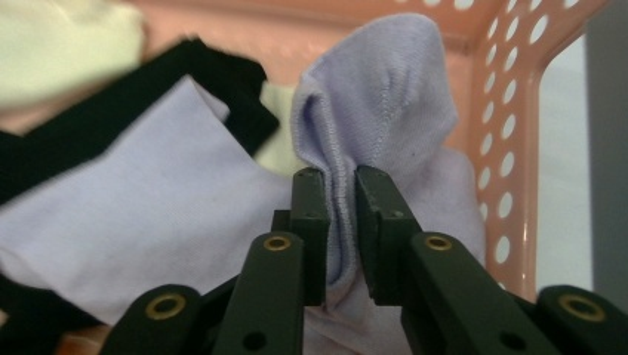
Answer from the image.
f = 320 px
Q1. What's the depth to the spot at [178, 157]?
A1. About 4.7 inches.

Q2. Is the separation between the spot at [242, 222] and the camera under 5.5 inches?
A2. Yes.

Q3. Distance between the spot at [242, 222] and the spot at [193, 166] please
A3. About 1.6 inches.

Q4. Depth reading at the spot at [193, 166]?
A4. About 4.7 inches.

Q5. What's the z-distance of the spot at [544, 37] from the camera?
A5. About 4.2 inches.

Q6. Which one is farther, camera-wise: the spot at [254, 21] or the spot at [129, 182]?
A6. The spot at [254, 21].

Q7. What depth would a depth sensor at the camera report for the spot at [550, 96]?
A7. About 6.3 inches.

